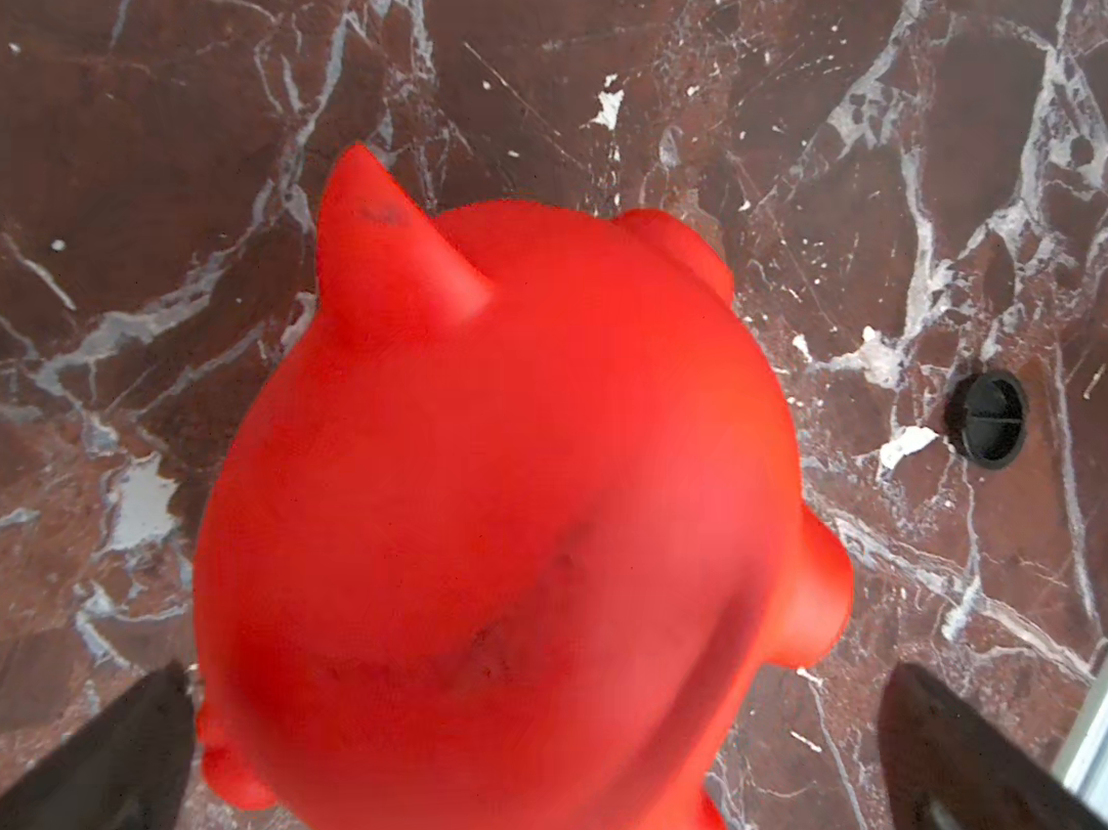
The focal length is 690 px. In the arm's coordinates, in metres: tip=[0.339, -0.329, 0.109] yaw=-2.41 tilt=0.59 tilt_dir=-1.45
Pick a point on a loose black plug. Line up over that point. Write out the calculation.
Loose black plug: pixel (988, 417)
Where the gripper would land: (531, 703)
Offset right in the image ≈ 0.218 m
Offset up in the image ≈ 0.014 m
Image right, in the arm's axes = (cos(yaw), sin(yaw)) = (cos(-2.41), sin(-2.41)) = (-0.744, -0.668)
Image up, in the arm's axes = (-sin(yaw), cos(yaw)) = (0.668, -0.744)
Move = offset right × image right + offset up × image up = 0.218 × (-0.744, -0.668) + 0.014 × (0.668, -0.744) = (-0.153, -0.156) m
New position = tip + move = (0.339, -0.329) + (-0.153, -0.156) = (0.186, -0.485) m
Distance to move = √((-0.153)² + (-0.156)²) = 0.219 m
Lined up before the move (within 0.02 m)? 0.219 ≥ 0.02, so no
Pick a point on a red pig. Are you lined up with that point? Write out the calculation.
Red pig: pixel (512, 498)
Where the gripper would land: (531, 703)
Offset right in the image ≈ -0.002 m
Offset up in the image ≈ 0.026 m
Image right, in the arm's axes = (cos(yaw), sin(yaw)) = (cos(-2.41), sin(-2.41)) = (-0.744, -0.668)
Image up, in the arm's axes = (-sin(yaw), cos(yaw)) = (0.668, -0.744)
Move = offset right × image right + offset up × image up = -0.002 × (-0.744, -0.668) + 0.026 × (0.668, -0.744) = (0.019, -0.018) m
New position = tip + move = (0.339, -0.329) + (0.019, -0.018) = (0.358, -0.347) m
Distance to move = √(0.019² + (-0.018)²) = 0.026 m
Lined up (within 0.02 m)? 0.026 ≥ 0.02, so no
